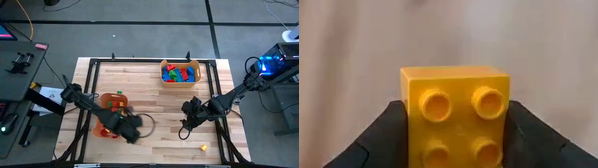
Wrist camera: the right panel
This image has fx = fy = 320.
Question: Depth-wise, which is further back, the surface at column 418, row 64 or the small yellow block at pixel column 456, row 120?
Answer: The surface at column 418, row 64, it's more distant.

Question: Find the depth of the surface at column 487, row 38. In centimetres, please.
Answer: Roughly 27.6 cm.

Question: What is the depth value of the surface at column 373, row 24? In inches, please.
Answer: Around 11.1 in.

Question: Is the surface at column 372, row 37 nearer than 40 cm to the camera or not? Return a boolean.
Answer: true

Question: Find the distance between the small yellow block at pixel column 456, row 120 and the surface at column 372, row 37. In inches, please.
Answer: I get 8.1 in.

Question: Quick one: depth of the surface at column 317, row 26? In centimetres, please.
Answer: 28.3 cm.

